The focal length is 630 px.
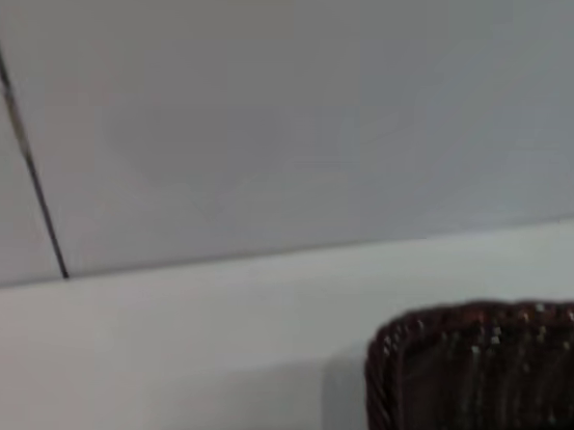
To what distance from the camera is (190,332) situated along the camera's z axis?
422 millimetres

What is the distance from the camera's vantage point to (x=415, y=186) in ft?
1.501

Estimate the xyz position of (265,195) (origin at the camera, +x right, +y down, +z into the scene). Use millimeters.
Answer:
(-15, -13, 430)

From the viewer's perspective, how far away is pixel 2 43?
31.5cm

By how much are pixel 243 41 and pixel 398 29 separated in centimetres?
8.8

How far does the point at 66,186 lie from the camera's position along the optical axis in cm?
38.8

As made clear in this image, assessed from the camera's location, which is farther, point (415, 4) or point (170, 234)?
point (170, 234)

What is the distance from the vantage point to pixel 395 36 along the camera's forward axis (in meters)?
0.362

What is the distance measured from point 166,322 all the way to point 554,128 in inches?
11.83

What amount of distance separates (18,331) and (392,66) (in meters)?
0.293

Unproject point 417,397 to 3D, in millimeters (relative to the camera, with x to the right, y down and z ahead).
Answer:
(73, 102, 355)

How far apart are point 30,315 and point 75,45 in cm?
19.7

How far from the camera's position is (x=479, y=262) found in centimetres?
48.0

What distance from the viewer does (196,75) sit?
351 mm

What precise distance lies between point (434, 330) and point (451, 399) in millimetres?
64

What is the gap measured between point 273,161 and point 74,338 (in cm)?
17.5

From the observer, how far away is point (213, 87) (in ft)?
1.178

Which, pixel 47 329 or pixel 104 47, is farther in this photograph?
pixel 47 329

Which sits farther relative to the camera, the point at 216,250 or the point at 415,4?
the point at 216,250

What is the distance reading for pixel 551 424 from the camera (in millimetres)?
382

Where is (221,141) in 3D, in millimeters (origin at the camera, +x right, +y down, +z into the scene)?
(-40, -45, 388)
